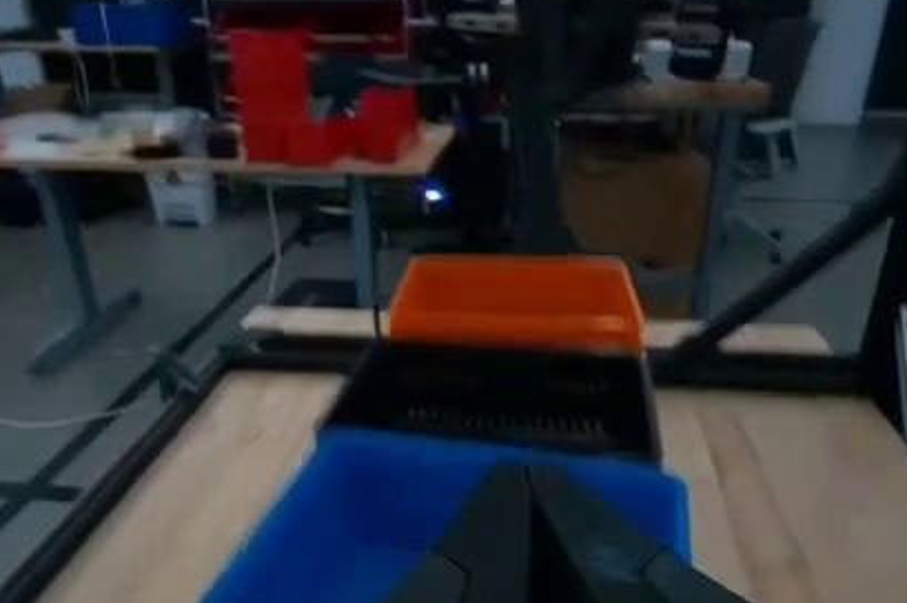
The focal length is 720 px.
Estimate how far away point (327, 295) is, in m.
2.856
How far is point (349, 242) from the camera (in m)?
4.141
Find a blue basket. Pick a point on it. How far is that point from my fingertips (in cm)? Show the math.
Where the fingertips would meet: at (533, 500), depth ≈ 11.0 cm
Blue basket: at (154, 23), depth ≈ 409.2 cm
Ahead = object depth − fingertip depth = 409.2 − 11.0 = 398.2 cm
Right of the fingertips ≈ -180.6 cm
Down from the fingertips ≈ -204.3 cm
Distance = √(ahead² + right² + down²) = √(398.2² + (-180.6)² + (-204.3)²) = 482.6 cm
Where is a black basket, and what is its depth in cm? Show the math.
Position in the image: (537, 400)
Opposite edges: (352, 376), (652, 410)
Size in the image = √((652 − 352)² + (410 − 376)²) = 302 px
Real size ≈ 16.3 cm
Distance from the camera = focal length × real size ÷ size in the image = 720 × 16.3 ÷ 302 = 38.9 cm
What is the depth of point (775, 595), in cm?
53.0
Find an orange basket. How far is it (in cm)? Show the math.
Position in the image: (557, 302)
Opposite edges: (399, 292), (640, 306)
Size in the image = √((640 − 399)² + (306 − 292)²) = 241 px
Real size ≈ 16.7 cm
Distance from the camera = focal length × real size ÷ size in the image = 720 × 16.7 ÷ 241 = 49.9 cm
